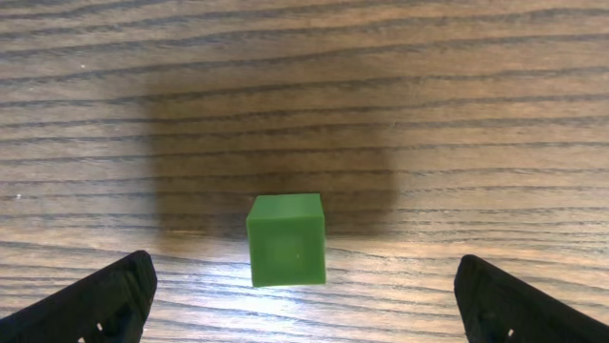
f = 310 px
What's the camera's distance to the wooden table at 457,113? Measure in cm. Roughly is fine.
13 centimeters
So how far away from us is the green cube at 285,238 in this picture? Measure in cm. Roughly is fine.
11 centimeters
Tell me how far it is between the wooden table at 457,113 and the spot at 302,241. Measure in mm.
82 millimeters
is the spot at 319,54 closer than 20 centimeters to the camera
Yes
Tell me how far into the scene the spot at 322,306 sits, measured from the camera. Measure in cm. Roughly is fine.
14 centimeters
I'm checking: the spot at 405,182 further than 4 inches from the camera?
Yes
